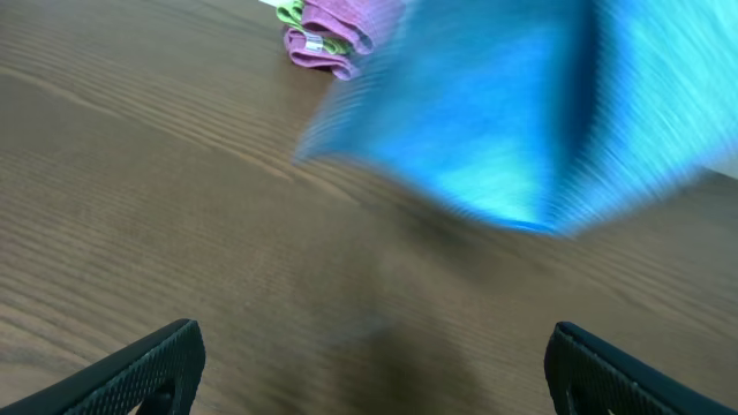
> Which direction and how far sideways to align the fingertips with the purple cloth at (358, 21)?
Left by 1.6 centimeters.
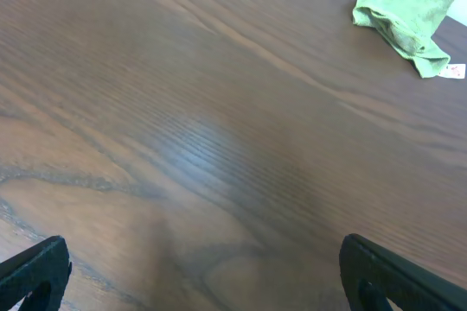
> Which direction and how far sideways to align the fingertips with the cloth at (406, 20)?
Right by 25.6 centimeters.
